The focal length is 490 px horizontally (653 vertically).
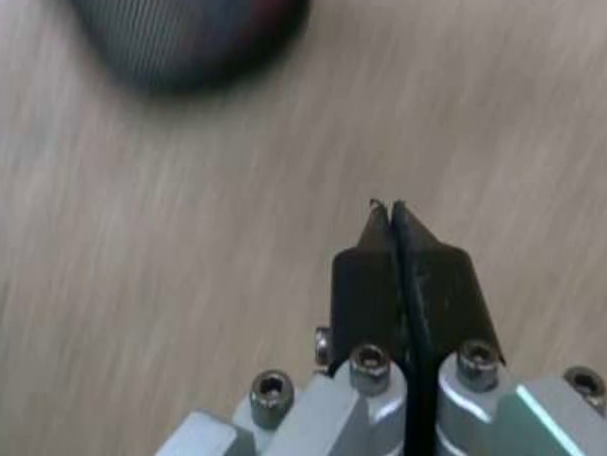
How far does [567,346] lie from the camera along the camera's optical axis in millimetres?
187

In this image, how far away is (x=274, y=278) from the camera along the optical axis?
0.726ft

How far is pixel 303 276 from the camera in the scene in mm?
221

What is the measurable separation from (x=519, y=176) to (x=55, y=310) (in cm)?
22.5

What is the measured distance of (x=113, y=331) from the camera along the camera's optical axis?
0.21 meters

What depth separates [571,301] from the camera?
19.7 centimetres

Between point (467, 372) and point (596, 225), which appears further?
point (596, 225)

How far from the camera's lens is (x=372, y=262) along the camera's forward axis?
0.386 feet

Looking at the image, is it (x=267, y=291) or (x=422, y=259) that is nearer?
(x=422, y=259)

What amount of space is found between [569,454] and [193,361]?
160 mm

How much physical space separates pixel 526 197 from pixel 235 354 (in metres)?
0.15

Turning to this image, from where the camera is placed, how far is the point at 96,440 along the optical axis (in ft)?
0.61

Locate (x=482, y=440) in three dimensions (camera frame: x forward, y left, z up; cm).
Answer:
(8.5, -3.2, -2.9)

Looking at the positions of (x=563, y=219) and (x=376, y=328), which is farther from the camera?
(x=563, y=219)

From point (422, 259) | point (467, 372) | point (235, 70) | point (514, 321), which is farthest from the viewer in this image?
point (235, 70)

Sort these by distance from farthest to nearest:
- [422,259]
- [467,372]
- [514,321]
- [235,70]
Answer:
[235,70] → [514,321] → [422,259] → [467,372]

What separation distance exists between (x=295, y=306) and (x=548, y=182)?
5.38 inches

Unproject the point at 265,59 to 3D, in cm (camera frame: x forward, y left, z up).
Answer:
(30.5, 2.3, 7.8)

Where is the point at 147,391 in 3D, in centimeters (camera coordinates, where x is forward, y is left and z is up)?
(19.7, 6.0, -4.8)

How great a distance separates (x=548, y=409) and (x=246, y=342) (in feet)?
0.48

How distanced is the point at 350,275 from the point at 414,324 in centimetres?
1.9

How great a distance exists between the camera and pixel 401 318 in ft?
0.35

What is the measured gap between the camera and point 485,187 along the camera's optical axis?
0.24 metres
